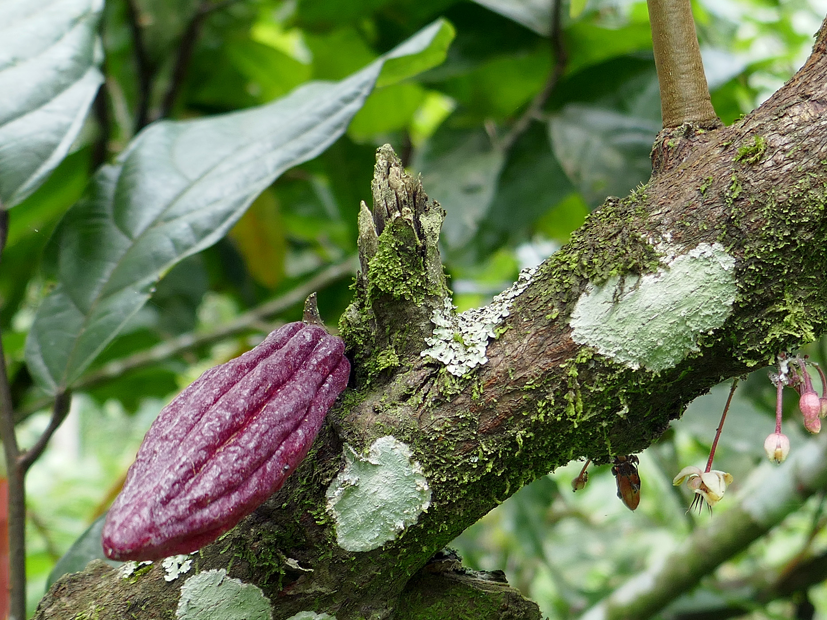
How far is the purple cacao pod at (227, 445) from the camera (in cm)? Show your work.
Endpoints: (335, 334), (110, 559)
True size ≈ 9.1 cm
Size in pixels = √((335 − 110)² + (559 − 334)²) = 318 px
Focal length ≈ 1330 px
Depth = focal length × true size ÷ size in pixels = 1330 × 9.1 ÷ 318 = 38.1 cm
